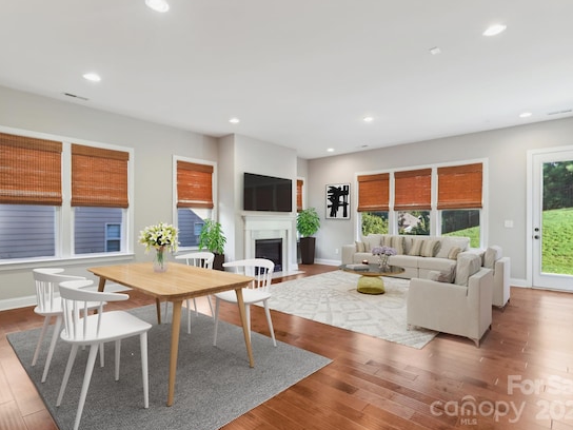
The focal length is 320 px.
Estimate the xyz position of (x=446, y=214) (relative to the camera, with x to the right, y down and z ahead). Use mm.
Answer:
(3296, -12, 6691)

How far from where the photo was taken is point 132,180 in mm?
5178

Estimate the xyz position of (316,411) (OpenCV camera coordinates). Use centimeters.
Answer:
(18, 121, 199)

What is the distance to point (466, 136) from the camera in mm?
6348

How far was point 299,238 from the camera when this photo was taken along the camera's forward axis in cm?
852

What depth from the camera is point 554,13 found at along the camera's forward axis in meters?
2.54

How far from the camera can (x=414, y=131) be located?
6.10m

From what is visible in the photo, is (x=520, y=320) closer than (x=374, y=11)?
No

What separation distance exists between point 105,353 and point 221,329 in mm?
1088

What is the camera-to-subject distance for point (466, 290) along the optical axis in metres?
3.08

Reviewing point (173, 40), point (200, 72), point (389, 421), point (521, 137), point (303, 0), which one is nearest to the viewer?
point (389, 421)

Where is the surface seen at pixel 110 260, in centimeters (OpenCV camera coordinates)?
(-274, 71, 490)

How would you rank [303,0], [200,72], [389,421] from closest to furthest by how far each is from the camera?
[389,421], [303,0], [200,72]

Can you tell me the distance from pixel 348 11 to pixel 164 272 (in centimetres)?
268

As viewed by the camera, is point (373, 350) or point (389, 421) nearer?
point (389, 421)

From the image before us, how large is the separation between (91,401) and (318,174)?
24.1 feet

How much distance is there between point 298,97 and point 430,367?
3.45 m

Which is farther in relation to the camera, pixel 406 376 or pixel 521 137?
pixel 521 137

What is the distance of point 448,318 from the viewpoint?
3177 mm

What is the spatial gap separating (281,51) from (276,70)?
1.33 ft

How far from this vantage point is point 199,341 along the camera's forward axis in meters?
3.05

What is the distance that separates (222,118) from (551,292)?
6.06 meters

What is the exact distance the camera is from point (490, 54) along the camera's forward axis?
10.4 ft
